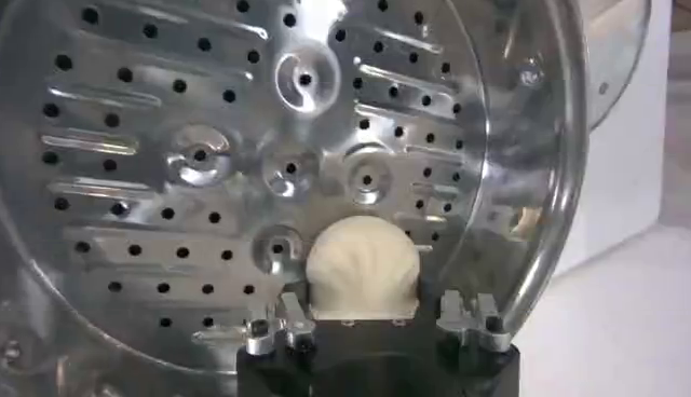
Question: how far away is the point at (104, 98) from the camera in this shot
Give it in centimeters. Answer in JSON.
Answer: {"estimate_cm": 17.1}

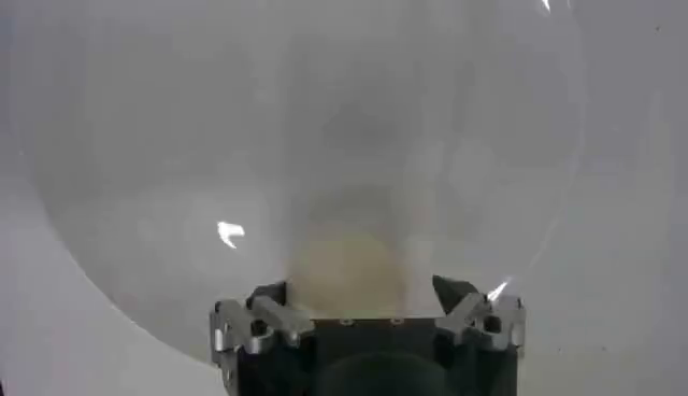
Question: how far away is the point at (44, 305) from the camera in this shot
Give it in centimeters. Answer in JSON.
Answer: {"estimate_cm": 20.6}

